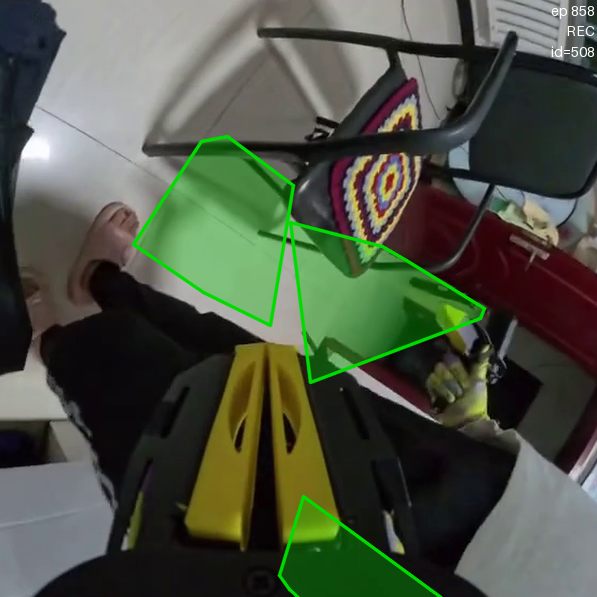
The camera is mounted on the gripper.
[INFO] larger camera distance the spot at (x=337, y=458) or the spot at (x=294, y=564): The spot at (x=337, y=458).
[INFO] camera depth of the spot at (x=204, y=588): 35 mm.
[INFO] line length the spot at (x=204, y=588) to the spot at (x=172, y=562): 8 mm.
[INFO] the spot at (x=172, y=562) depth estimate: 39 mm.
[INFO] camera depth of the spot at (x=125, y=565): 36 mm.
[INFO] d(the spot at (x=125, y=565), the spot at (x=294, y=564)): 33 mm.
